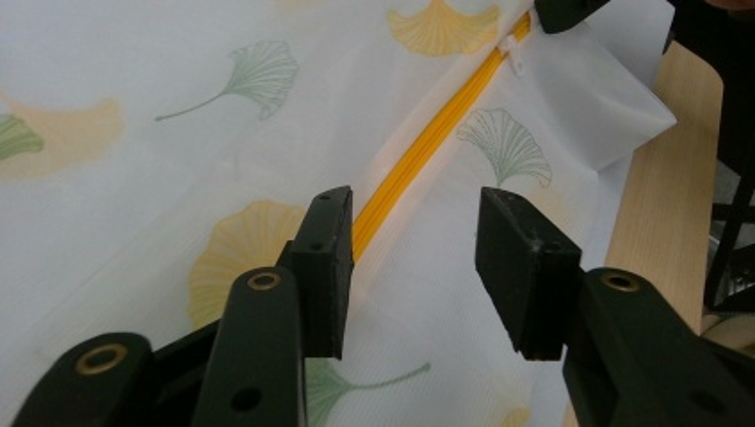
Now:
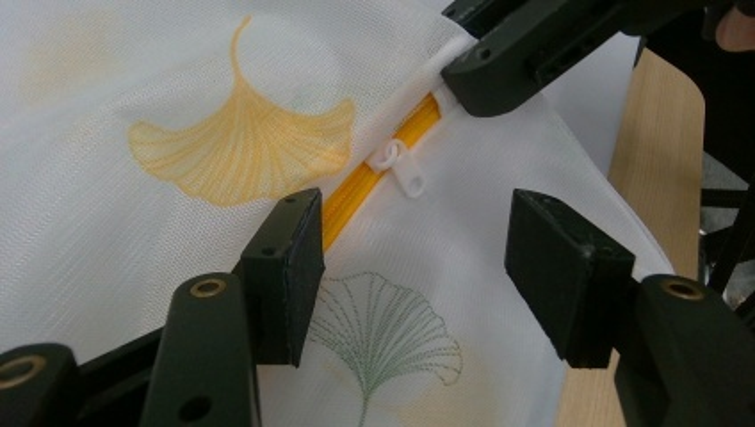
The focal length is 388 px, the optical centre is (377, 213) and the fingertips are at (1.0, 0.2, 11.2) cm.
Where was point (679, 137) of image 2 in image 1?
[700, 107]
